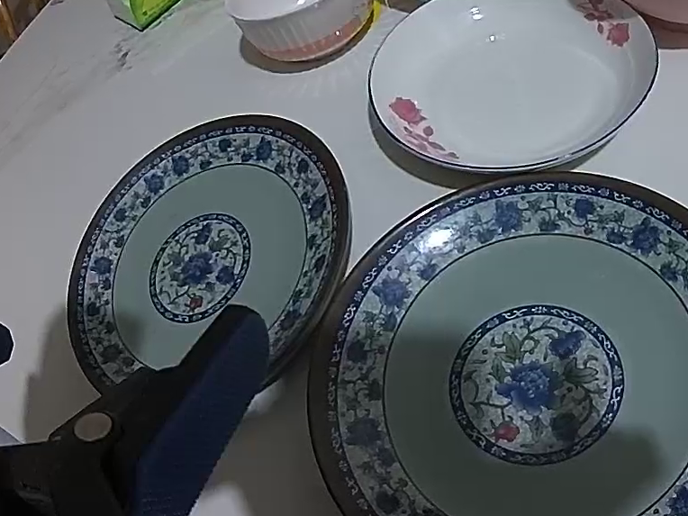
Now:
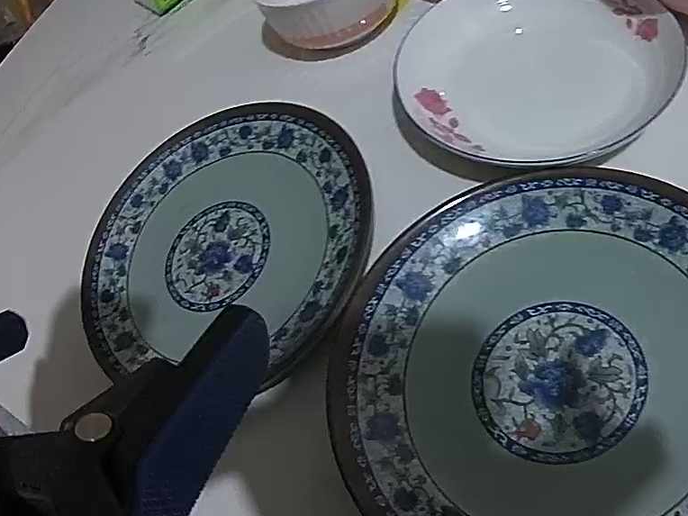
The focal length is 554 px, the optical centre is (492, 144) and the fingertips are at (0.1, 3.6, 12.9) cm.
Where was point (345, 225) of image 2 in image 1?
[323, 235]
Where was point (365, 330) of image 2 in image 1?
[343, 337]
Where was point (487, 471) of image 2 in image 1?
[467, 473]
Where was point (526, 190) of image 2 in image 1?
[499, 196]
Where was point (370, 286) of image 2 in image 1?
[348, 294]
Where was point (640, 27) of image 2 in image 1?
[611, 32]
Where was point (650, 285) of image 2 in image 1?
[623, 287]
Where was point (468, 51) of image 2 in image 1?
[442, 60]
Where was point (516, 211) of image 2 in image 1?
[490, 216]
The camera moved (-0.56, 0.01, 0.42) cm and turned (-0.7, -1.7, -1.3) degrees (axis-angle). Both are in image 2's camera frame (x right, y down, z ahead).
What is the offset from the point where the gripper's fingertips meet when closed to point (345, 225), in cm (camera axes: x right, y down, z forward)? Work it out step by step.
Match in image 1: (323, 235)
Lens distortion: small
With the camera's turn undone = (323, 235) rotated by (0.7, 1.7, 1.3) degrees = (339, 224)
Disparity in x = 339 - 345 = -6 px, too small to triangulate
Depth ≈ 27.2 cm
Right of the camera ≈ -7.5 cm
Down from the camera ≈ 4.1 cm
From the fingertips = (right, down, depth) - fingertips = (-7.5, 4.1, 27.2) - (0.1, 3.6, 12.9) = (-7.6, 0.5, 14.3) cm
Would closing now pinch that exact spot? no
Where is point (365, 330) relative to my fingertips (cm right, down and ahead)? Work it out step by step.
Match in image 1: (343, 337)
Lens distortion: too large to triangulate
Depth ≈ 22.8 cm
Right of the camera ≈ -5.6 cm
Down from the camera ≈ 8.1 cm
From the fingertips = (right, down, depth) - fingertips = (-5.6, 8.1, 22.8) - (0.1, 3.6, 12.9) = (-5.7, 4.5, 9.9) cm
Would closing now pinch that exact spot? no
